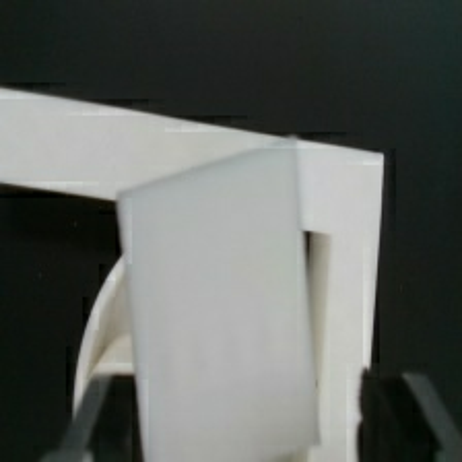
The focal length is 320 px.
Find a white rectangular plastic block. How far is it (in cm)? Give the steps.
Pixel: (215, 252)
Edge pixels: (132, 316), (306, 300)
Size in pixels = sqrt((306 - 132)^2 + (316 - 300)^2) = 175 px
True size: about 3.4 cm
Depth = focal length * true size / size in pixels = 320 * 3.4 / 175 = 6.2 cm
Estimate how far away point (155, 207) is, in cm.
6.3
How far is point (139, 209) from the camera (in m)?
0.06
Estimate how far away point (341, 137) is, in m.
0.16
